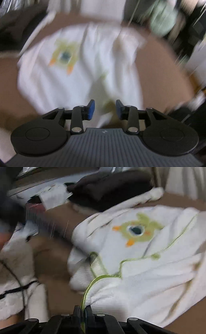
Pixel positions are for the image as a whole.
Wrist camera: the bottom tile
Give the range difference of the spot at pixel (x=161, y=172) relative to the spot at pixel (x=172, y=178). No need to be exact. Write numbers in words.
Thirty-four centimetres.

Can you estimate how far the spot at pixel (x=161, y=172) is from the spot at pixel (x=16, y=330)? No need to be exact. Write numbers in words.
One hundred sixty-seven centimetres.

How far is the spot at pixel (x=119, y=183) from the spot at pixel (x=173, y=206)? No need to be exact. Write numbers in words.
Twenty-four centimetres.

